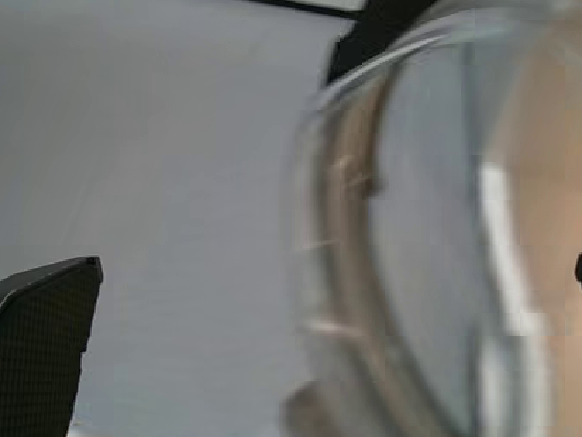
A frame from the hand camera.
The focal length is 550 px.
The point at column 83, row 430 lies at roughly 65.9 cm from the camera.
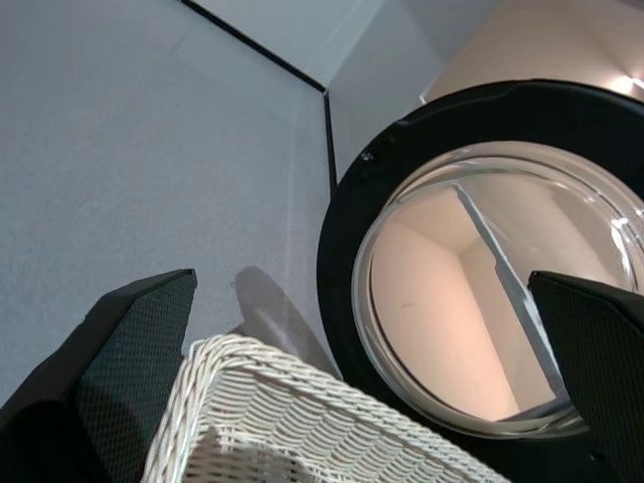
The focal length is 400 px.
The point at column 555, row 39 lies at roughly 88.5 cm from the camera.
